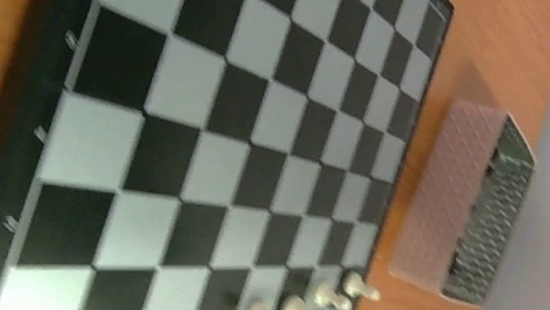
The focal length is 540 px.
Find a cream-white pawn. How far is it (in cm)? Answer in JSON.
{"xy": [355, 287], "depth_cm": 38.0}
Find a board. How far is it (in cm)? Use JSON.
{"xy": [232, 38], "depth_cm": 24.0}
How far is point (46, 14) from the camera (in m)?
0.177
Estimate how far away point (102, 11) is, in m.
0.189
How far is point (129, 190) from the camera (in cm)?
21.6
